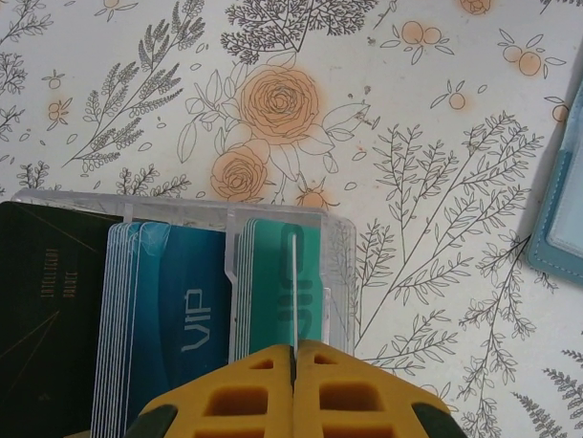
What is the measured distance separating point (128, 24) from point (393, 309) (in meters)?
0.195

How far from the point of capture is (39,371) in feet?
0.353

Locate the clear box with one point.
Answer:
[340, 271]

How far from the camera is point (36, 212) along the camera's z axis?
0.110 metres

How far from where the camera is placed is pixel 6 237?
4.11 inches

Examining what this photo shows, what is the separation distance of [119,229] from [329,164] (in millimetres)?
104

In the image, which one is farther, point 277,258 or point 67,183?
point 67,183

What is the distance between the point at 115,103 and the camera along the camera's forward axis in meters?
0.187

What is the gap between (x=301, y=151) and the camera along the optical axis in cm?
18.5

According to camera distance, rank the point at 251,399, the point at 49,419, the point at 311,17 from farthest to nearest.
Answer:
the point at 311,17, the point at 49,419, the point at 251,399

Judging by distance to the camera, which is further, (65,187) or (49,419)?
(65,187)

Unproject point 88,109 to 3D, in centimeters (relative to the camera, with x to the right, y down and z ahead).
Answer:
(-10.2, -5.5, 18.6)

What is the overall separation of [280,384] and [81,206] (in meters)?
0.151

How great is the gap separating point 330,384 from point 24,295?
93 mm

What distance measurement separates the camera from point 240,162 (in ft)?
0.602

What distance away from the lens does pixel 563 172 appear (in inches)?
6.99

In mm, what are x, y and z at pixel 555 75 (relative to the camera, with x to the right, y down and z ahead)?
(134, -73, 191)

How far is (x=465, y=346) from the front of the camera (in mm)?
173
